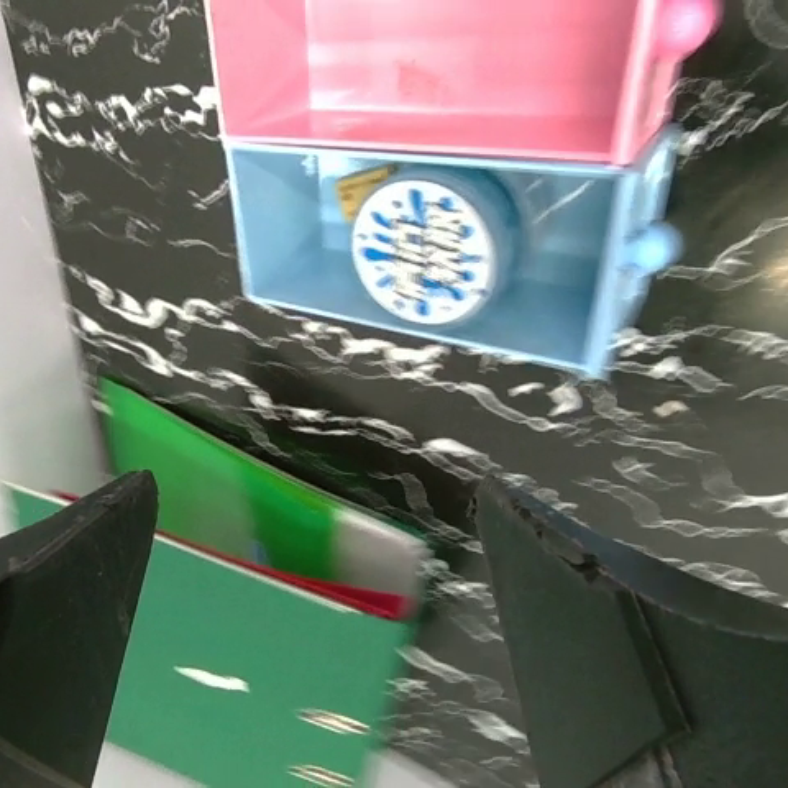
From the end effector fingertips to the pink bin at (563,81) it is 0.21 metres.
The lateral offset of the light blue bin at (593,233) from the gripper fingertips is 0.12 metres to the right.
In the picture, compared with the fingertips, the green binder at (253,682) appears lower.
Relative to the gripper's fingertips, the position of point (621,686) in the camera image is lower.
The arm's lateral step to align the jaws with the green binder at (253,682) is 0.05 metres to the left.
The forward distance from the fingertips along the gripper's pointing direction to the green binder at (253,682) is 0.06 metres.
